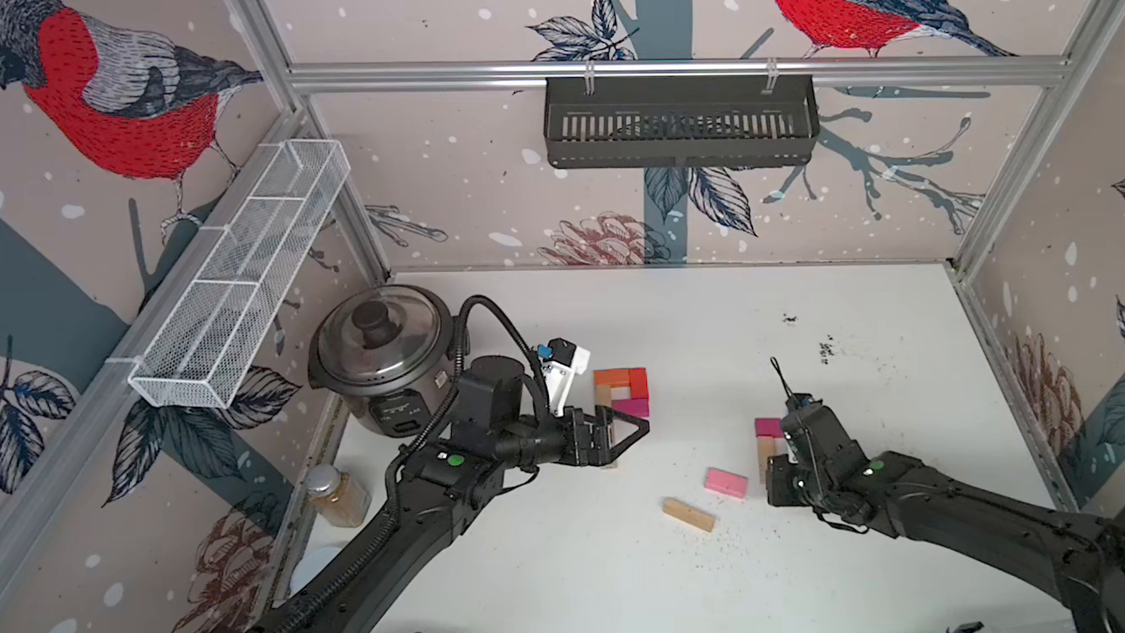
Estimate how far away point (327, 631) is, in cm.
43.3
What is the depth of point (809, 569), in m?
0.866
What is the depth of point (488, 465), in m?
0.616
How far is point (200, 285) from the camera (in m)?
0.730
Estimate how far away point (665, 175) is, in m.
1.128
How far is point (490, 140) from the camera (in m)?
1.077
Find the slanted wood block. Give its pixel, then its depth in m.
(676, 510), 0.907 m
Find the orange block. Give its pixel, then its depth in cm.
(612, 378), 105.8 cm
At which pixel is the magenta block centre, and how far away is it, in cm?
(640, 408), 101.5 cm
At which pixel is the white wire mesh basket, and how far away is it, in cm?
(199, 352), 71.6 cm
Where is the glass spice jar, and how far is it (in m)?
(337, 497), 0.844 m
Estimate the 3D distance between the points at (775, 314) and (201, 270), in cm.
89.2
